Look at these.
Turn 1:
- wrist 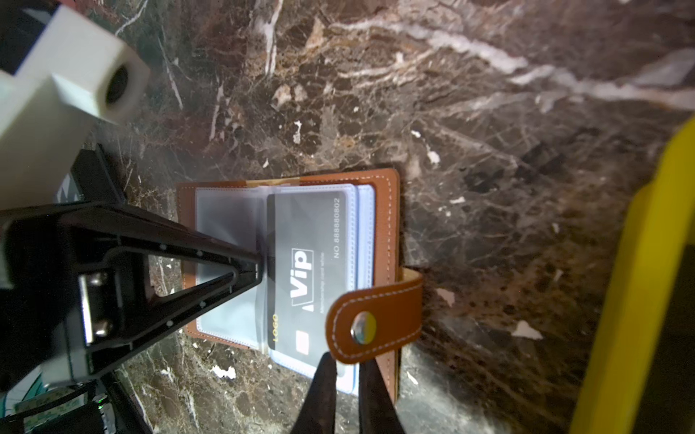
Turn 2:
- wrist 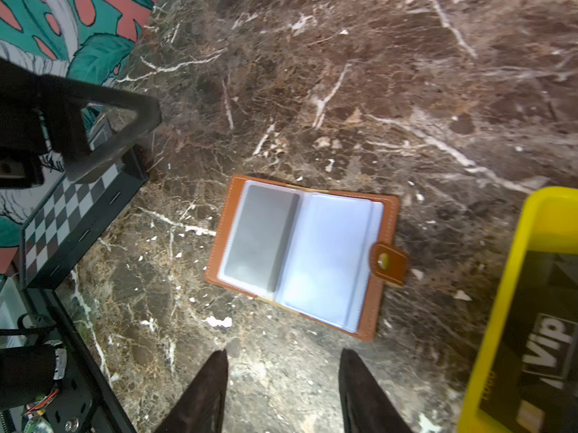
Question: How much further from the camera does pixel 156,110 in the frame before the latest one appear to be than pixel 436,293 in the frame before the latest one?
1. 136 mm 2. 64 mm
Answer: 1

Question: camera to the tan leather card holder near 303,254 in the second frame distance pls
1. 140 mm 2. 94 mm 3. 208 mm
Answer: 3

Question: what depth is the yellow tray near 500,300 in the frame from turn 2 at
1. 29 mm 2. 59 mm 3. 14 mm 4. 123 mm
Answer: 4

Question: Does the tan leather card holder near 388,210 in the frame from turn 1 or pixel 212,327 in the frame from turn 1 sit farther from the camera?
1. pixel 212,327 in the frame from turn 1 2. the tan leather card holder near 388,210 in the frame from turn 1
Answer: 1

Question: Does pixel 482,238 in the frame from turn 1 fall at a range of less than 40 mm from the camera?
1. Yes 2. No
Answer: 2

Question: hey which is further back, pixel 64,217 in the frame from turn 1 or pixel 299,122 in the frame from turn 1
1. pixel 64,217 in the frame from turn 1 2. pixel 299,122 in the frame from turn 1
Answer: 2

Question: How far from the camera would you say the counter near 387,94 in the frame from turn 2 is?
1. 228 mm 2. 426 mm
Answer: 1

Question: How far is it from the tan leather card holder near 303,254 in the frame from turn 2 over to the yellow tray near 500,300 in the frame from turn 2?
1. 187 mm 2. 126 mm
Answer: 2

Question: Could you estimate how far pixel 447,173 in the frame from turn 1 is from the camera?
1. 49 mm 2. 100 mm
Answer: 2

